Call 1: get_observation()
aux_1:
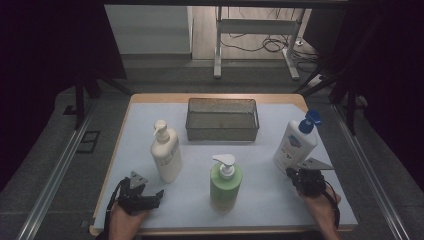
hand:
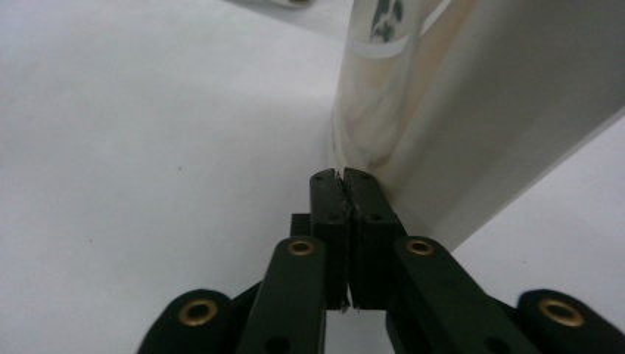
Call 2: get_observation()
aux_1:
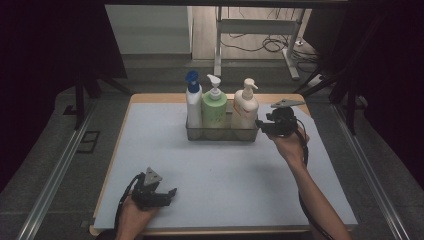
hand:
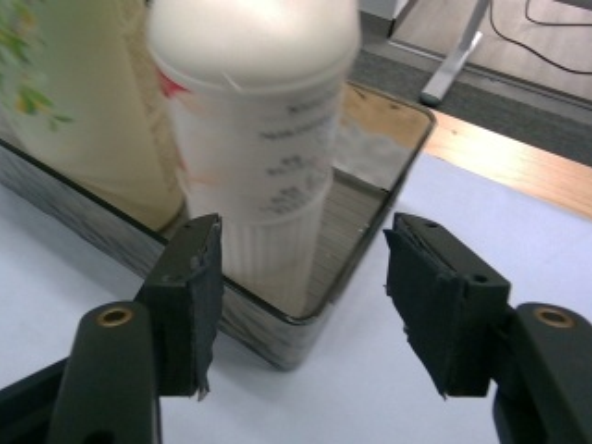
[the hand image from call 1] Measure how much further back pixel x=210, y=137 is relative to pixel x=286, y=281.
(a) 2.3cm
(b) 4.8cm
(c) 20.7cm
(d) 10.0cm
d

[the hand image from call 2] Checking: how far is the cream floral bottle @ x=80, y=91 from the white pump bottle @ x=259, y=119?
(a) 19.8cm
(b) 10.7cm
b

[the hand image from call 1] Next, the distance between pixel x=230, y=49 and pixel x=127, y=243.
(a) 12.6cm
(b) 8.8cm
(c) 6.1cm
a

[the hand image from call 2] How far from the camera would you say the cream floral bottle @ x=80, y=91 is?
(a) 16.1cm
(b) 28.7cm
a

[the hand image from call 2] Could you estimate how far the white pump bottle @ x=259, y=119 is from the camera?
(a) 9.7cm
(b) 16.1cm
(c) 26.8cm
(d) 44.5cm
a

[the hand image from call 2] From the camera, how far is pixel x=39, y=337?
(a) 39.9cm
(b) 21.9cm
b

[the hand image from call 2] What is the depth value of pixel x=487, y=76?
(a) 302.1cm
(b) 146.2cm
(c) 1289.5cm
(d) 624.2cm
b

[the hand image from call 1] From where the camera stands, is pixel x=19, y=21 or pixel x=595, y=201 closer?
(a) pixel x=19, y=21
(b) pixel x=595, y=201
b

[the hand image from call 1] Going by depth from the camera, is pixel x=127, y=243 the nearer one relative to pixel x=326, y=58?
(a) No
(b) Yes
b

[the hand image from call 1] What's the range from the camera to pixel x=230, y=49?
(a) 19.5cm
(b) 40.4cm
a

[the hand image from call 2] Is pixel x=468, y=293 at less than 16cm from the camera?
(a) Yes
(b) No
a

